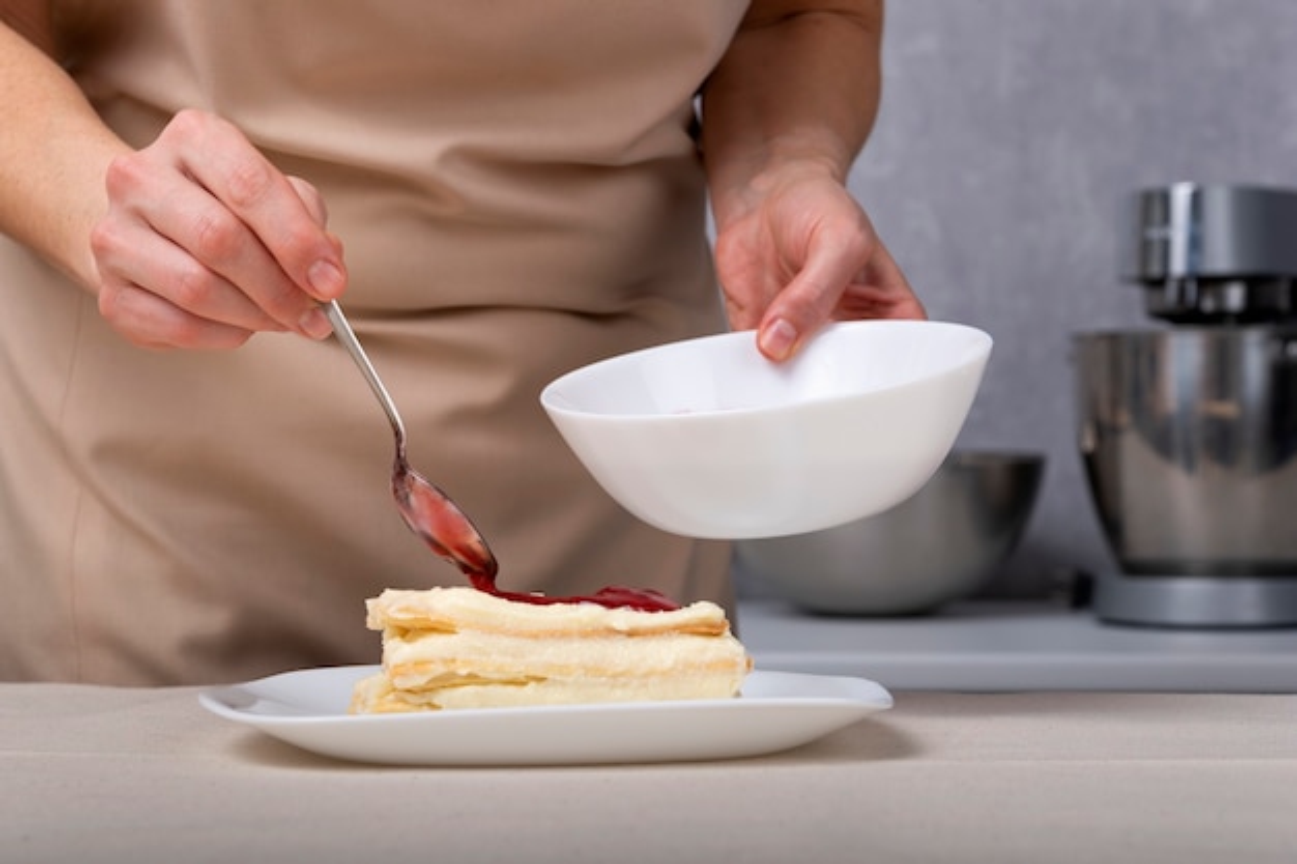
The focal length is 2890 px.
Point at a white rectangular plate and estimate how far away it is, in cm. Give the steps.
Location: (548, 728)
Endpoints: (212, 709), (889, 703)
Size in pixels = √((889 − 212)² + (709 − 703)²) = 677 px
Actual size ≈ 23.6 cm
Depth = focal length × actual size ÷ size in pixels = 2890 × 23.6 ÷ 677 = 100.7 cm
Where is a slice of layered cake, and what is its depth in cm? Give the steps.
Location: (541, 653)
Endpoints: (384, 653), (748, 657)
Size in pixels = √((748 − 384)² + (657 − 653)²) = 364 px
Actual size ≈ 13.7 cm
Depth = focal length × actual size ÷ size in pixels = 2890 × 13.7 ÷ 364 = 108.8 cm
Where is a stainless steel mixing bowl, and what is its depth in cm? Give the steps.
Location: (906, 543)
Endpoints: (771, 591), (1039, 487)
Size in pixels = √((1039 − 771)² + (591 − 487)²) = 287 px
Actual size ≈ 21.7 cm
Depth = focal length × actual size ÷ size in pixels = 2890 × 21.7 ÷ 287 = 218.5 cm
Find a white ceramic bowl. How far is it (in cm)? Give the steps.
Location: (773, 425)
Endpoints: (570, 446), (972, 396)
Size in pixels = √((972 − 570)² + (446 − 396)²) = 405 px
Actual size ≈ 15.9 cm
Depth = focal length × actual size ÷ size in pixels = 2890 × 15.9 ÷ 405 = 113.5 cm
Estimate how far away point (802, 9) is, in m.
1.517
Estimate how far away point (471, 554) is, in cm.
121.5
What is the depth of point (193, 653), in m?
1.349
